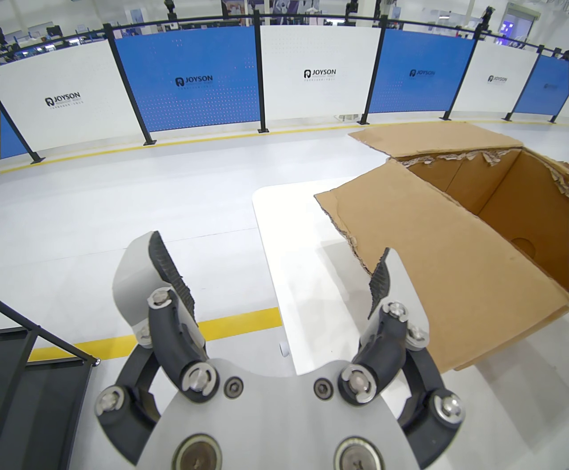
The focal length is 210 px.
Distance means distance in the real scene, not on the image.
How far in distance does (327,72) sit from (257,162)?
1.483 m

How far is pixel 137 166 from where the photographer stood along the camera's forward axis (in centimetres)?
210.7

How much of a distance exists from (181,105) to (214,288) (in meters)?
2.322

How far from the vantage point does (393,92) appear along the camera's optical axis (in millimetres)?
2725

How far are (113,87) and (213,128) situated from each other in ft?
3.603

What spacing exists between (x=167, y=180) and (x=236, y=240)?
1.063m

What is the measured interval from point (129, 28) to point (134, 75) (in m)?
0.411

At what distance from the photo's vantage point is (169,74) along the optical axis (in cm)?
215.0

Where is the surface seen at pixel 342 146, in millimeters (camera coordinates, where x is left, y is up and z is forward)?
(-762, 1074, 2424)

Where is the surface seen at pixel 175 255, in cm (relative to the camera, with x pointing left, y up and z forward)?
(60.7, -9.4, 127.6)

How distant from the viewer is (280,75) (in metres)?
2.384

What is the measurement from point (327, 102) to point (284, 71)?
672mm

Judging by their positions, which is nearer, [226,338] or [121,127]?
[226,338]

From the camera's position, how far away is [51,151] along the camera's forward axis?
234.9 cm

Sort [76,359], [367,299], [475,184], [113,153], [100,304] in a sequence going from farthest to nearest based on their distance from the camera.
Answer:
1. [113,153]
2. [100,304]
3. [76,359]
4. [475,184]
5. [367,299]

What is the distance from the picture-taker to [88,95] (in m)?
2.090

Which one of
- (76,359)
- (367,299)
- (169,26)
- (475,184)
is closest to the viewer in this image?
(367,299)

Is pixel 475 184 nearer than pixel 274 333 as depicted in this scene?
Yes

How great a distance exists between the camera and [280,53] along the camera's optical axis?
2231mm

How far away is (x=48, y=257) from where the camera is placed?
1.270 m

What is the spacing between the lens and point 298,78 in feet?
7.990

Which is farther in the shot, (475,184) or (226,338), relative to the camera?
(226,338)

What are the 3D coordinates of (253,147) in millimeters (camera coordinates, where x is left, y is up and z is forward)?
(254, 1060, 2415)
